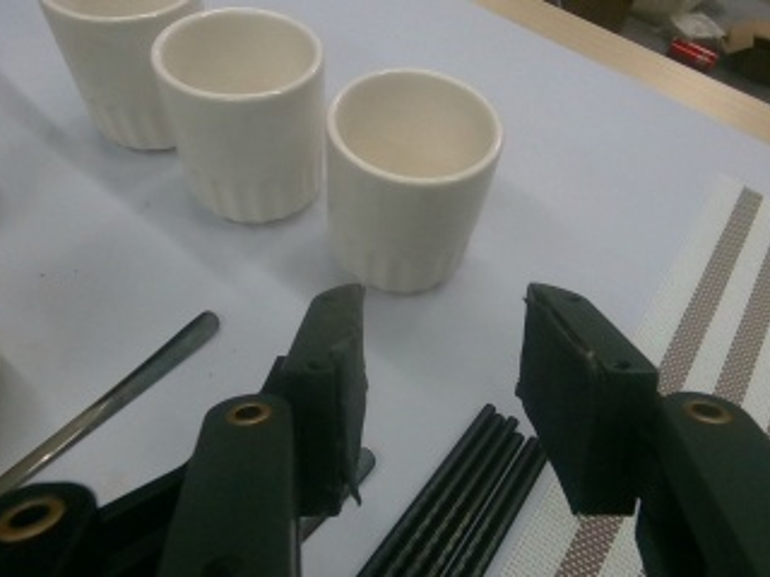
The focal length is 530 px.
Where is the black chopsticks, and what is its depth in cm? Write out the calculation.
Position in the image: (465, 494)
Edges: (425, 488), (499, 545)
Size in pixels = √((499 − 425)² + (545 − 488)²) = 93 px
Real size ≈ 2.9 cm
Distance from the camera = focal length × real size ÷ size in pixels = 530 × 2.9 ÷ 93 = 16.5 cm
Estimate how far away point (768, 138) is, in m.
0.351
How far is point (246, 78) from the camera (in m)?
0.227
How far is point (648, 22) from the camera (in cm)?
180.1
